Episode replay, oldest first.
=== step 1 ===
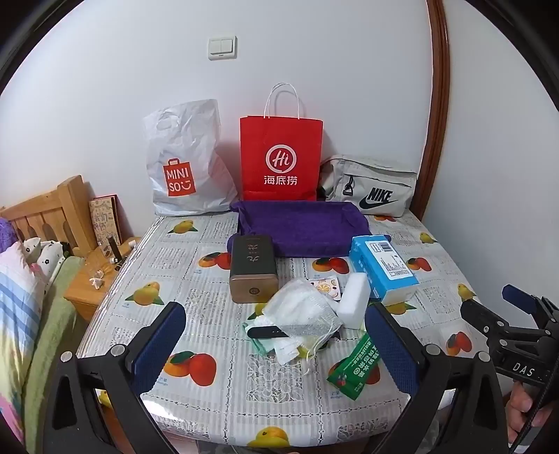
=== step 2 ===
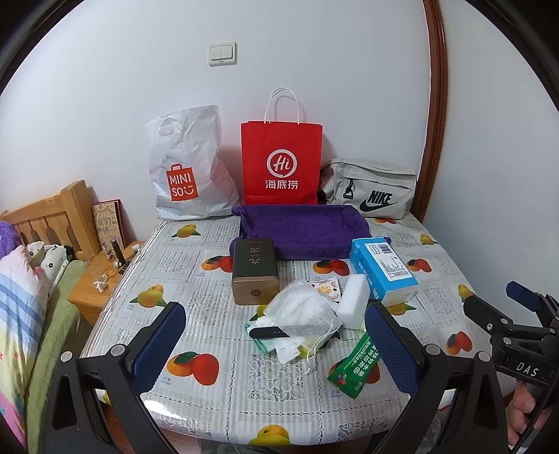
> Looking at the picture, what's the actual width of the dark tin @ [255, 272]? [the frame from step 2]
7.8 centimeters
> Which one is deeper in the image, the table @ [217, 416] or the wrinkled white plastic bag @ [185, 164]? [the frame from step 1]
the wrinkled white plastic bag
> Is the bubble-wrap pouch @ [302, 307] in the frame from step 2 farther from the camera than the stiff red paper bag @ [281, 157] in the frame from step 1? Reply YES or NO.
NO
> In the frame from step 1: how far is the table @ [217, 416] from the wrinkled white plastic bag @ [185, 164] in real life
52.2 centimeters
